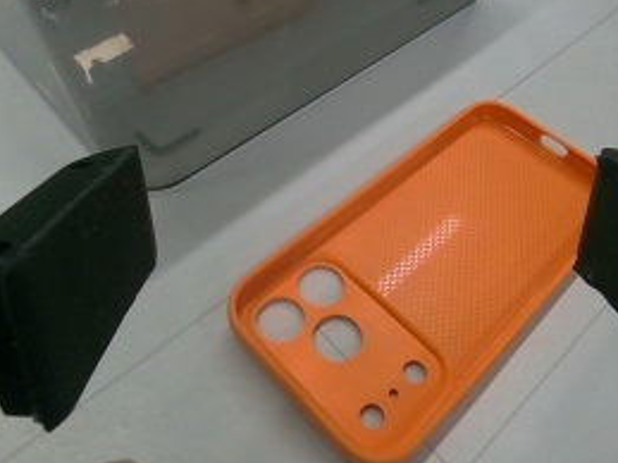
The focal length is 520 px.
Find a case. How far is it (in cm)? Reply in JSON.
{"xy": [435, 280], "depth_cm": 18.5}
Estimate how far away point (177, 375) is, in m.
0.164
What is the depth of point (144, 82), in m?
0.166
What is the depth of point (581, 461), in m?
0.154
